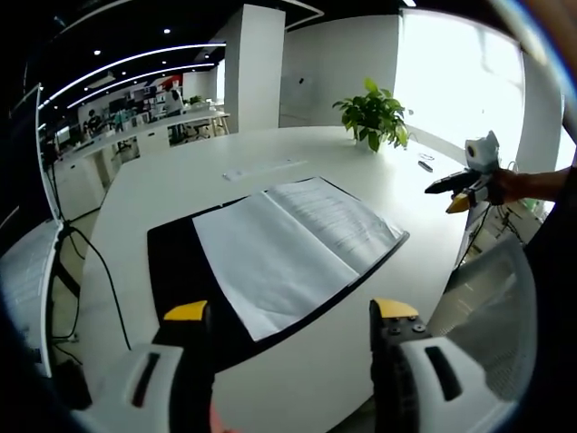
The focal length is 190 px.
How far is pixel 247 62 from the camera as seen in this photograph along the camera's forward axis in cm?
203.4

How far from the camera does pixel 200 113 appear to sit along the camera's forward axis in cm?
246.8

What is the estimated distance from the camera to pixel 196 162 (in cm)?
64.9

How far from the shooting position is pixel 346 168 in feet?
2.141

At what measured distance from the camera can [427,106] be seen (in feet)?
5.195

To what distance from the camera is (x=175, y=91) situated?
312.2 cm

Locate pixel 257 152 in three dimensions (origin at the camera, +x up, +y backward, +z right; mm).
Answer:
(255, -732, -126)

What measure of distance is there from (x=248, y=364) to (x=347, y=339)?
0.126 m

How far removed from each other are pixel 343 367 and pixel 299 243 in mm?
212

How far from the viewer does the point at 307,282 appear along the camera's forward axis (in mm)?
267

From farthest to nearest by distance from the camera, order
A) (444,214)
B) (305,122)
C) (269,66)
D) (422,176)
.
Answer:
(305,122)
(269,66)
(422,176)
(444,214)

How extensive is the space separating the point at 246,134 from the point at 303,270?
952 millimetres

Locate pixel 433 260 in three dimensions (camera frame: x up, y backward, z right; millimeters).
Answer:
(-92, -304, 298)

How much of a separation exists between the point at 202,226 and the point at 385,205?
1.455 feet

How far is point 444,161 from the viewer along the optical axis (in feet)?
3.559

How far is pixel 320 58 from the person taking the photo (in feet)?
7.708

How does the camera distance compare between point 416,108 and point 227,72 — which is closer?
point 416,108

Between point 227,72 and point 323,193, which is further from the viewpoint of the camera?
point 227,72

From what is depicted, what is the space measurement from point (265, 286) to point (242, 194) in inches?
10.62

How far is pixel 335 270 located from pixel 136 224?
1.452 ft

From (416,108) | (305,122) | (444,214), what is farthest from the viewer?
(305,122)

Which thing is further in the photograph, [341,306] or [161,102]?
[161,102]

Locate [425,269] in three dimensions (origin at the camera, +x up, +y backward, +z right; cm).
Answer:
(-10.2, -29.0, 26.5)
